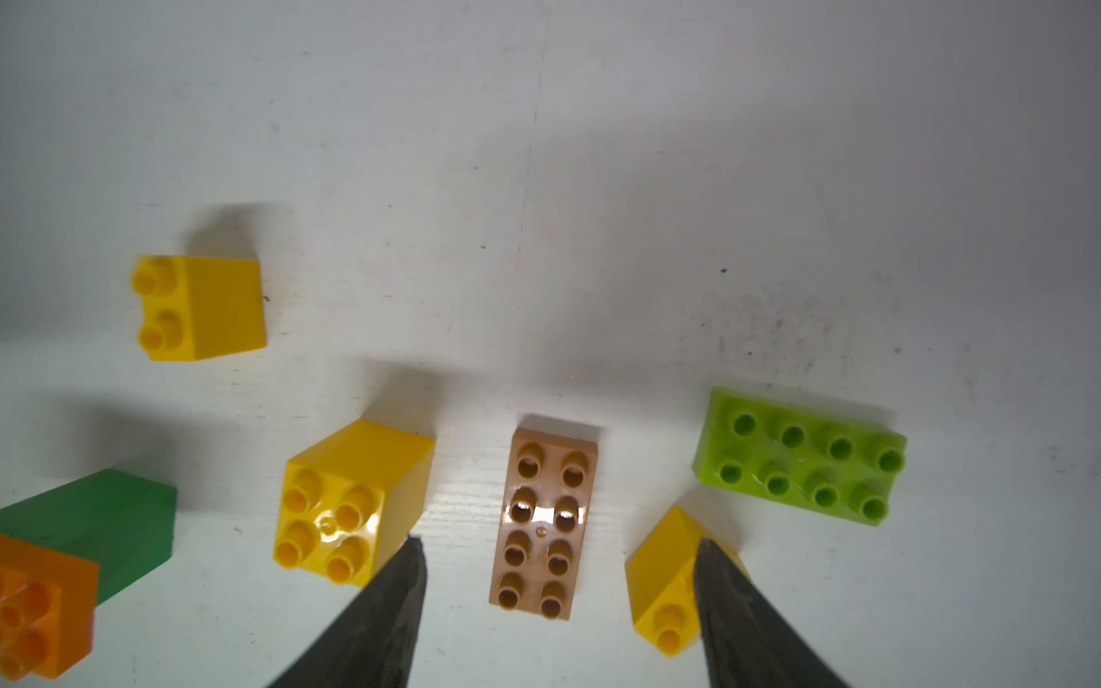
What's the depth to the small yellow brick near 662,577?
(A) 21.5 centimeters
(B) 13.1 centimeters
B
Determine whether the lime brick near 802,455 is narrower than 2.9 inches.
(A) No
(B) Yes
B
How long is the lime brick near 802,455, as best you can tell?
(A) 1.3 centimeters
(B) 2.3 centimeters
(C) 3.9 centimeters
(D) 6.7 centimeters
D
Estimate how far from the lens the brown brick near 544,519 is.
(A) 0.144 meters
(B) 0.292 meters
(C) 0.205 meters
A
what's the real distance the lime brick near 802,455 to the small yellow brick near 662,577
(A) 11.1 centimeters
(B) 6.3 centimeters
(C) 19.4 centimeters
B
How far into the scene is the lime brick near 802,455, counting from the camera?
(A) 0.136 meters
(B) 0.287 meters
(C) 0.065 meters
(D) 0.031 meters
A
